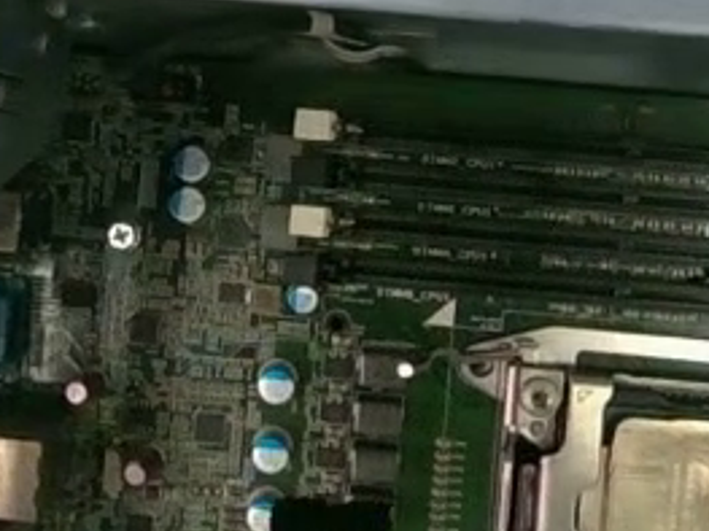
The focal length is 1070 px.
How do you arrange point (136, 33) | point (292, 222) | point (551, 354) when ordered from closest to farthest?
point (136, 33) → point (292, 222) → point (551, 354)

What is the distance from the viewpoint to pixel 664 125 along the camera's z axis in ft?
0.789

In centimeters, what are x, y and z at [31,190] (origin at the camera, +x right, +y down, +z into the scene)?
(-7.3, -1.7, 23.7)

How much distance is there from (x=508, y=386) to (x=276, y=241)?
0.195ft

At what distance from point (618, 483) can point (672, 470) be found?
0.012 metres

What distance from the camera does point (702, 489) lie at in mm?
241

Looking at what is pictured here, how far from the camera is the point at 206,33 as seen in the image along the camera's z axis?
0.194 m

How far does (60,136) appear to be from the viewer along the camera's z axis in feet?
0.776

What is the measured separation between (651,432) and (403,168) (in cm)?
7.7

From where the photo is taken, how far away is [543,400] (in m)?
0.240

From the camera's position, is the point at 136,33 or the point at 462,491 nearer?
the point at 136,33

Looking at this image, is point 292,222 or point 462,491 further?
point 462,491

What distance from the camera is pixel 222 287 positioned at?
0.241m

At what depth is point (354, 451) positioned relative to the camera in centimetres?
24.0

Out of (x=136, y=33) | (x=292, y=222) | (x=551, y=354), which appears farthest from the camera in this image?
(x=551, y=354)

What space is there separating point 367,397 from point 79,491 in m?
0.069

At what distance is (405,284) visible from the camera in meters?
0.241

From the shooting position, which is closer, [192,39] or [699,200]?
[192,39]

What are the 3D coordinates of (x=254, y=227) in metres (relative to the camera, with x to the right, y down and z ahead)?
(-0.023, -0.009, 0.240)

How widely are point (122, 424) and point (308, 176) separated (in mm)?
72

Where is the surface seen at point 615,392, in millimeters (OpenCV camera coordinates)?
(56, 27, 242)

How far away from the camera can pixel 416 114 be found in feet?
0.781
